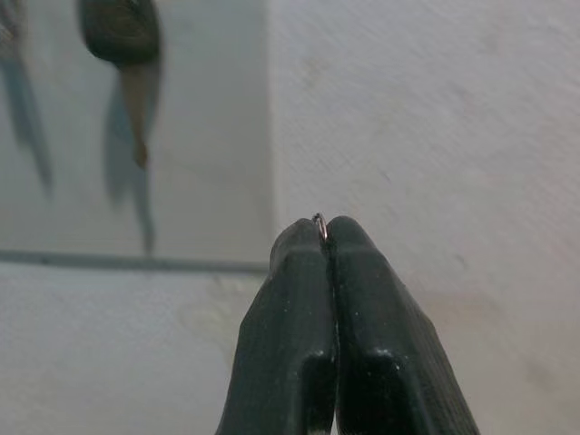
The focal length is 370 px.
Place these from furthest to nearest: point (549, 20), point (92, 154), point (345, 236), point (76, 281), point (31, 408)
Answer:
point (31, 408)
point (76, 281)
point (92, 154)
point (549, 20)
point (345, 236)

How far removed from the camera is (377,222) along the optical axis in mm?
180

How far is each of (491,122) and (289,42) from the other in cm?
9.1

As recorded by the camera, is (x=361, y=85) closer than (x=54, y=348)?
Yes

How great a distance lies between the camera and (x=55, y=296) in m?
0.229

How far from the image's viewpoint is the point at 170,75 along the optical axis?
15.9cm

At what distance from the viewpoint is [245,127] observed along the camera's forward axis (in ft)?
0.547

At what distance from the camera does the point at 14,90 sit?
6.90 inches

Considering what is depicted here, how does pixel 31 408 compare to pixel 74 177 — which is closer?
pixel 74 177

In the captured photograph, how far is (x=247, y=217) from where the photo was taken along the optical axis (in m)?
0.184

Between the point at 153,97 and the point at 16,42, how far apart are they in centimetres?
6.7

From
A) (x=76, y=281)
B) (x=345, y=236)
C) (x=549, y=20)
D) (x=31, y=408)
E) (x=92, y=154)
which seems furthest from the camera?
(x=31, y=408)

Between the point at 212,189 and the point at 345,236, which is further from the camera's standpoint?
the point at 212,189

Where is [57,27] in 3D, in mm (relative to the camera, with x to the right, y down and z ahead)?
(-100, -82, 158)

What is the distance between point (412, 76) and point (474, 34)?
1.05 inches

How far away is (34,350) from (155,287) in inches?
4.57

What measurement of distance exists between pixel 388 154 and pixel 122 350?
203 mm

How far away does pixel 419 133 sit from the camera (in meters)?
0.161

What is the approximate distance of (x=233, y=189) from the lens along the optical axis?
179 millimetres

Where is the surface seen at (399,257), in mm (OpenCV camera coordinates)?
(55, 20, 186)

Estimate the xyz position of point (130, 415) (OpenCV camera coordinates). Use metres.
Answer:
(-0.113, 0.139, 0.259)

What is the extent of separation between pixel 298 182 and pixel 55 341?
0.200 m

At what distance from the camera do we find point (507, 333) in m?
0.191
